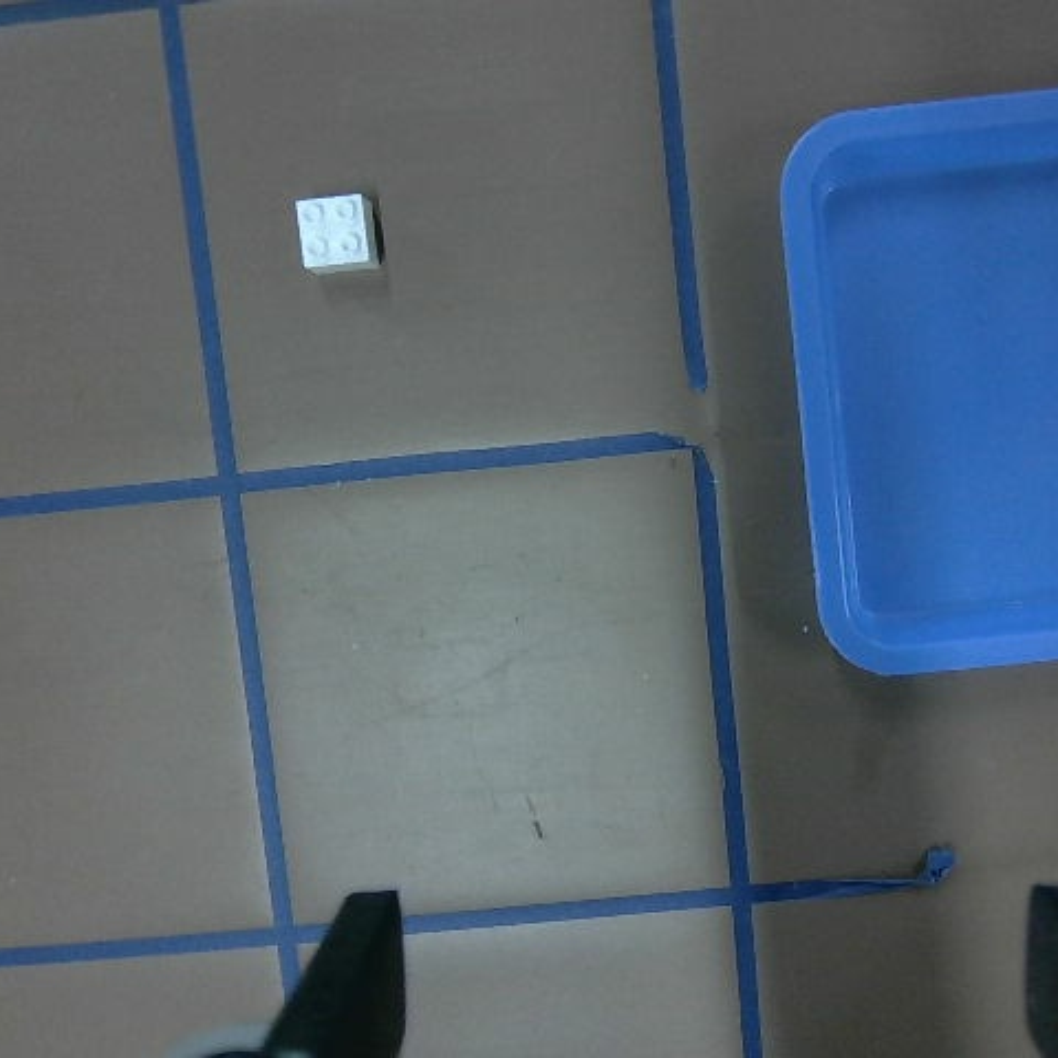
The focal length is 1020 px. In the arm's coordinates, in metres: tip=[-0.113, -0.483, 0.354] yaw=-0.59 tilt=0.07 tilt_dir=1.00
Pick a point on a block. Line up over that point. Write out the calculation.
Block: at (338, 221)
Where the gripper would land: (672, 614)
Offset right in the picture ≈ -0.157 m
Offset up in the picture ≈ 0.197 m
Picture right, in the arm's axes = (cos(yaw), sin(yaw)) = (cos(-0.59), sin(-0.59)) = (0.831, -0.556)
Picture up, in the arm's axes = (-sin(yaw), cos(yaw)) = (0.556, 0.831)
Move = offset right × picture right + offset up × picture up = -0.157 × (0.831, -0.556) + 0.197 × (0.556, 0.831) = (-0.021, 0.251) m
Goal = tip + move = (-0.113, -0.483) + (-0.021, 0.251) = (-0.134, -0.232) m
Length of the move = √((-0.021)² + 0.251²) = 0.252 m
Lined up before moving (within 0.02 m)? 0.252 ≥ 0.02, so no
